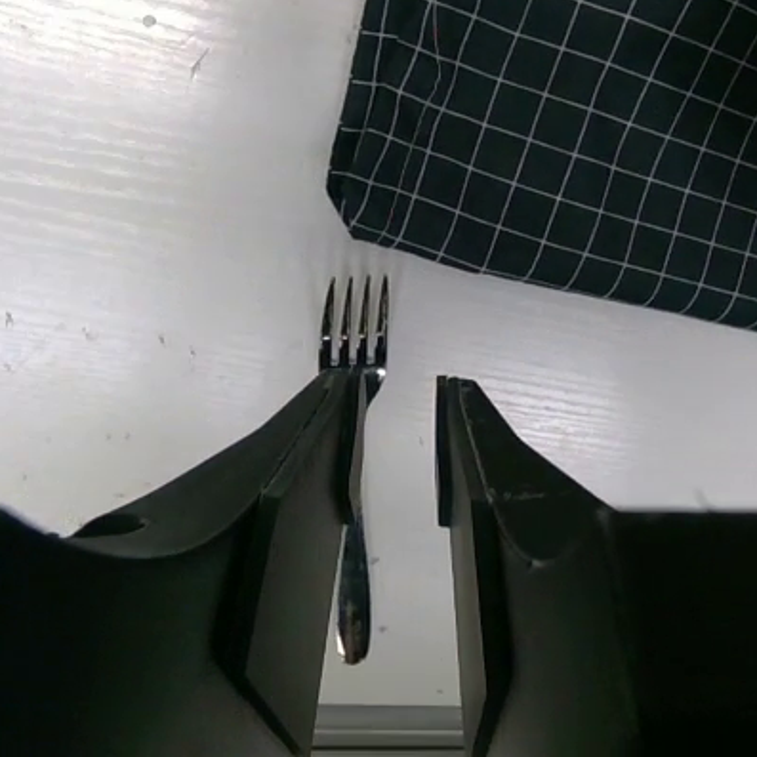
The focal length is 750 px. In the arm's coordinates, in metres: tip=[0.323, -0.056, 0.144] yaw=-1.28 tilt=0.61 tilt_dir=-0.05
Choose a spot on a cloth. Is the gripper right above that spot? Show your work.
Cloth: at (567, 113)
Where the gripper would land: (326, 242)
Offset right in the image: about 0.086 m
Offset up in the image: about 0.046 m
Image right, in the arm's axes = (cos(yaw), sin(yaw)) = (cos(-1.28), sin(-1.28)) = (0.287, -0.958)
Image up, in the arm's axes = (-sin(yaw), cos(yaw)) = (0.958, 0.287)
Move = offset right * image right + offset up * image up = 0.086 * (0.287, -0.958) + 0.046 * (0.958, 0.287) = (0.069, -0.069) m
New position = tip + move = (0.323, -0.056) + (0.069, -0.069) = (0.392, -0.125) m
Distance to move = sqrt(0.069^2 + (-0.069)^2) = 0.098 m
Lined up (within 0.02 m)? 0.098 >= 0.02, so no
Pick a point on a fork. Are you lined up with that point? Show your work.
Fork: at (368, 355)
Where the gripper would land: (326, 242)
Offset right in the image: about 0.015 m
Offset up in the image: about -0.045 m
Image right, in the arm's axes = (cos(yaw), sin(yaw)) = (cos(-1.28), sin(-1.28)) = (0.287, -0.958)
Image up, in the arm's axes = (-sin(yaw), cos(yaw)) = (0.958, 0.287)
Move = offset right * image right + offset up * image up = 0.015 * (0.287, -0.958) + (-0.045) * (0.958, 0.287) = (-0.039, -0.027) m
New position = tip + move = (0.323, -0.056) + (-0.039, -0.027) = (0.284, -0.083) m
Distance to move = sqrt((-0.039)^2 + (-0.027)^2) = 0.047 m
Lined up (within 0.02 m)? 0.047 >= 0.02, so no
